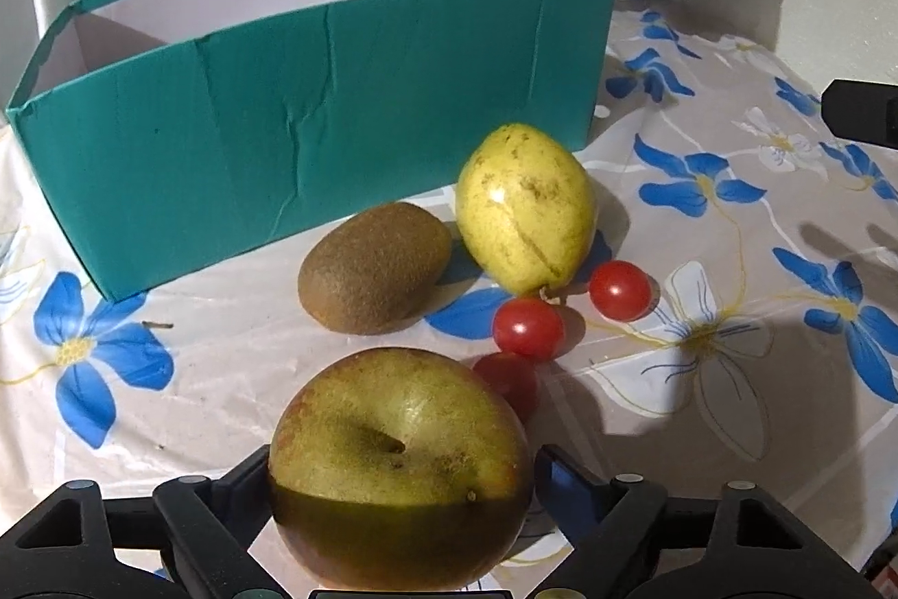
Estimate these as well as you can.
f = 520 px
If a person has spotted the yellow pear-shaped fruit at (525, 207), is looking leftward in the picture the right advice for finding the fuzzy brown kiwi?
yes
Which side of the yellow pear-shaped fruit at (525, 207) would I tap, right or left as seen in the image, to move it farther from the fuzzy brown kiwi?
left
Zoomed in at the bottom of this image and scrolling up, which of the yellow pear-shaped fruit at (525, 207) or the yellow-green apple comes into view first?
the yellow-green apple
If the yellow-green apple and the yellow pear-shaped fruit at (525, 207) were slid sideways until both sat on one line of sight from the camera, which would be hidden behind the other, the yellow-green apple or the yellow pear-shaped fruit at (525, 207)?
the yellow pear-shaped fruit
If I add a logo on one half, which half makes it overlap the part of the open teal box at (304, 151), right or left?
left
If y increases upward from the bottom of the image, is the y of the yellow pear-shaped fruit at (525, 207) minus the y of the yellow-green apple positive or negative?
positive
